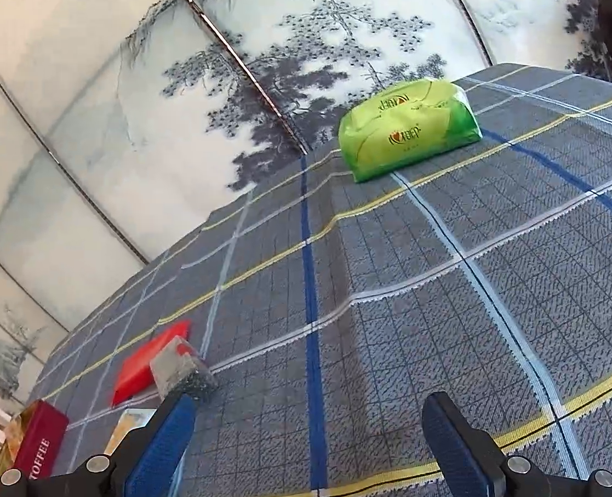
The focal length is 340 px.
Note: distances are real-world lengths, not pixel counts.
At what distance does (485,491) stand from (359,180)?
0.307 metres

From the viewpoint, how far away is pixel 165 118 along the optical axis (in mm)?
646

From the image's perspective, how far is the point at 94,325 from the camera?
589 millimetres

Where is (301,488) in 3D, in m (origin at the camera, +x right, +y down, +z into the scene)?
(-0.002, 0.106, 0.123)

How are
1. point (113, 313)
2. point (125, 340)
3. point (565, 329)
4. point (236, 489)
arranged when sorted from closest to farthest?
point (565, 329), point (236, 489), point (125, 340), point (113, 313)

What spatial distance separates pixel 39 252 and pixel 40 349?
609 millimetres

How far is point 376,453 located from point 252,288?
202mm

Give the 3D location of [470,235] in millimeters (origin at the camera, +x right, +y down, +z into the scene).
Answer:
(102, -11, 193)

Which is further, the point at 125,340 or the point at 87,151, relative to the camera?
the point at 87,151

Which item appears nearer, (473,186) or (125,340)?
(473,186)

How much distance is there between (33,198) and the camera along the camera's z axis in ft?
2.330

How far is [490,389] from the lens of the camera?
0.114 meters

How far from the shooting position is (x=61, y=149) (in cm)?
65.5

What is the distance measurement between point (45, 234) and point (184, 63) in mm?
623

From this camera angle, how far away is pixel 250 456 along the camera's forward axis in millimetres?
153

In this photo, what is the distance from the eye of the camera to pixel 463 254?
184 millimetres

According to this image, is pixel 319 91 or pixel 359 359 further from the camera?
pixel 319 91

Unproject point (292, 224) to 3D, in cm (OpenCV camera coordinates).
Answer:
(-1.4, -2.6, 35.8)

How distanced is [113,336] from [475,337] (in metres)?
0.497

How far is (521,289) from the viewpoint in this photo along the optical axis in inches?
5.56

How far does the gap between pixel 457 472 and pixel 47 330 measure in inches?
54.79

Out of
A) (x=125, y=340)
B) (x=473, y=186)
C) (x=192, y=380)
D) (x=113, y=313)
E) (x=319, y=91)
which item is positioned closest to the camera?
(x=192, y=380)

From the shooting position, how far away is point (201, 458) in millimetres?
169
